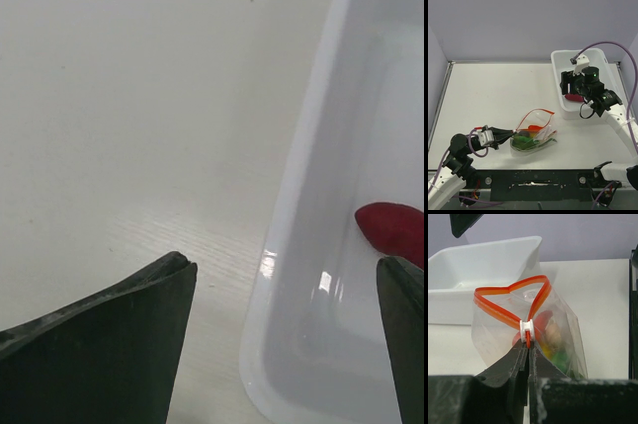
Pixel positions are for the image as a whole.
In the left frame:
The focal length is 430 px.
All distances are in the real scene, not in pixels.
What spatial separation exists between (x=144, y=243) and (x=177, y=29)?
247 millimetres

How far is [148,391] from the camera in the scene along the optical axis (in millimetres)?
108

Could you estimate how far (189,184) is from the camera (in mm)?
447

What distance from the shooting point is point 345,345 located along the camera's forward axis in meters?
0.378

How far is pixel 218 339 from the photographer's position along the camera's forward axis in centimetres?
40.3

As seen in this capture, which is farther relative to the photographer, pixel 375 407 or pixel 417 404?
pixel 375 407

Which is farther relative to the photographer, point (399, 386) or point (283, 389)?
point (283, 389)

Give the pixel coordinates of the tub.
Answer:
[330, 149]

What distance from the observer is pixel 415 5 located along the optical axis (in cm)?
41.3

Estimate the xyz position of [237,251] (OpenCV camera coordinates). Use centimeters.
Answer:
(2.6, 3.8, 42.0)

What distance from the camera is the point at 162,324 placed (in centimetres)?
11.8

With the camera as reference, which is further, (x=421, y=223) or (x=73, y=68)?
(x=73, y=68)

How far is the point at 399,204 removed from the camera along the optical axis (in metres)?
0.374

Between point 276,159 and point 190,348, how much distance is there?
0.661 feet

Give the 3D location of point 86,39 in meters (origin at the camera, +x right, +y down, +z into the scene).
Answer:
(-0.140, -0.198, 0.516)

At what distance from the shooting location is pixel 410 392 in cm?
10.2

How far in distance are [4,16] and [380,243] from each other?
0.499 m

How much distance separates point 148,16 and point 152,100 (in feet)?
0.359
